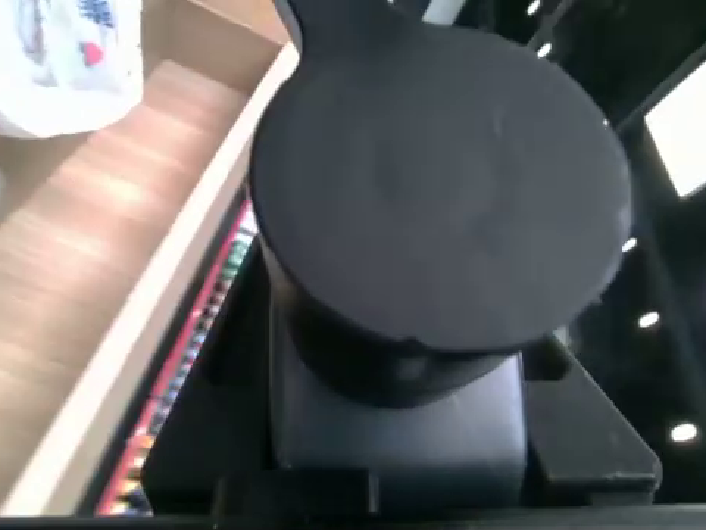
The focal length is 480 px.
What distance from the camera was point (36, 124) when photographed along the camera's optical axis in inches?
20.52

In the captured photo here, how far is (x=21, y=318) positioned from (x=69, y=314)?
55 millimetres

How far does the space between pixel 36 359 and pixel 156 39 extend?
73.1cm

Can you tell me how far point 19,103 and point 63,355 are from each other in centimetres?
30.4

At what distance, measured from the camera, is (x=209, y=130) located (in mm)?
944

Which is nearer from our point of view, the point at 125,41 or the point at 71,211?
the point at 125,41

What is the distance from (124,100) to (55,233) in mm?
226

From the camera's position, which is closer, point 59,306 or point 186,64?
point 59,306

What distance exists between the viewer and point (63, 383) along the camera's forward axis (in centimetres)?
56.0

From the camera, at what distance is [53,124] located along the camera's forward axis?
539 mm

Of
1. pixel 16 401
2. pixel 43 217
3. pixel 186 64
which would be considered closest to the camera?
pixel 16 401

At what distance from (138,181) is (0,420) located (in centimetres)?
42.5

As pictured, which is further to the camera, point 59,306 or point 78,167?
point 78,167

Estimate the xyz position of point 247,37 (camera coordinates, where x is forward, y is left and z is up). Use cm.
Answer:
(97.0, 21.6, 46.6)

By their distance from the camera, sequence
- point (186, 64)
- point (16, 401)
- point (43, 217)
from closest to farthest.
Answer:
point (16, 401)
point (43, 217)
point (186, 64)

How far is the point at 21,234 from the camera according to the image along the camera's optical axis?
643 millimetres

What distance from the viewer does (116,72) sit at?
594 mm

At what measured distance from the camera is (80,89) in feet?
1.927

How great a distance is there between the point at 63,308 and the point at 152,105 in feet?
1.572

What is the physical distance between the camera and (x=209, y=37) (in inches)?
38.42

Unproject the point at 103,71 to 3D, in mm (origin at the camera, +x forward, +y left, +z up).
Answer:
(591, 318, 247)

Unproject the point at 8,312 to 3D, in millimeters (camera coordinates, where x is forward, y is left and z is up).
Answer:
(575, 434, -60)

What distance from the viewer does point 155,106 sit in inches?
36.09
